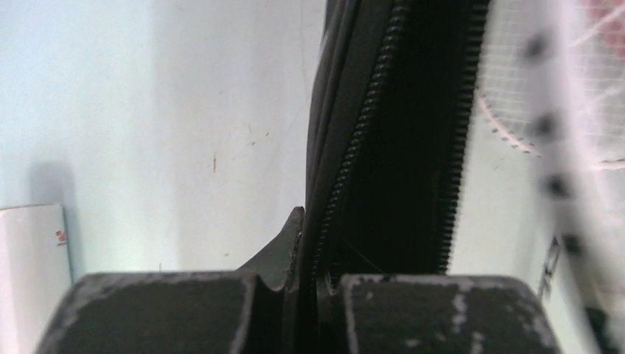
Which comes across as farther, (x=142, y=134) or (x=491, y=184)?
(x=142, y=134)

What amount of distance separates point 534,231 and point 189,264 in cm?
34.9

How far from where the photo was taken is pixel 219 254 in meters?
0.345

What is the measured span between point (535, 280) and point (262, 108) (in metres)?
0.313

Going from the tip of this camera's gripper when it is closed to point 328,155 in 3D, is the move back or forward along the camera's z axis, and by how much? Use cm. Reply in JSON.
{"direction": "back", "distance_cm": 6.6}

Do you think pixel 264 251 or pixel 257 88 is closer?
pixel 264 251

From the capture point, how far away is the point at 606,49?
0.914ft

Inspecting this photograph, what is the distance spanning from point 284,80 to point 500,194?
0.794ft

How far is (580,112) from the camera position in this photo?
0.282m

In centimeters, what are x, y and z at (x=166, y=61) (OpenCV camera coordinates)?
(-17.4, -13.7, 37.0)

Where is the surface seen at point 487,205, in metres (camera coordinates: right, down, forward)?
(0.162, 0.026, 0.295)

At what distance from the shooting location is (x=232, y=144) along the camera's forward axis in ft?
1.143

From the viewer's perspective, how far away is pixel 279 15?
1.131ft

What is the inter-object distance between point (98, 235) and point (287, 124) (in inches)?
10.45

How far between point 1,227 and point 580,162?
57.0 centimetres

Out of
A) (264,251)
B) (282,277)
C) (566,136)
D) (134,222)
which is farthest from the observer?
(134,222)

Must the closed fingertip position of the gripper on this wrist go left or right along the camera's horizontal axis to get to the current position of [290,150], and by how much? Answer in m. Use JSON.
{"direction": "left", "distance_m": 0.024}

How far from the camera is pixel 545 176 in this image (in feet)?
0.938

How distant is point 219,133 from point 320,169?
0.292 metres

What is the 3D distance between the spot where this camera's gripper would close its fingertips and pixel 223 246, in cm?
22.5

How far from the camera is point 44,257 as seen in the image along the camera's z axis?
13.73 inches

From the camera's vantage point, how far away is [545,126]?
28.7 centimetres

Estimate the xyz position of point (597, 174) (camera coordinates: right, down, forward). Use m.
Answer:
(0.251, -0.003, 0.278)

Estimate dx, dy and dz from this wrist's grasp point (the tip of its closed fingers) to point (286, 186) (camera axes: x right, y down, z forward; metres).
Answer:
(-0.028, -0.009, 0.184)

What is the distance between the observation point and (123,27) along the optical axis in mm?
384

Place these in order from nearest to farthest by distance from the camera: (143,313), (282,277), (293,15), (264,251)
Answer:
1. (143,313)
2. (282,277)
3. (264,251)
4. (293,15)

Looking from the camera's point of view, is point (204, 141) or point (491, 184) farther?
point (204, 141)
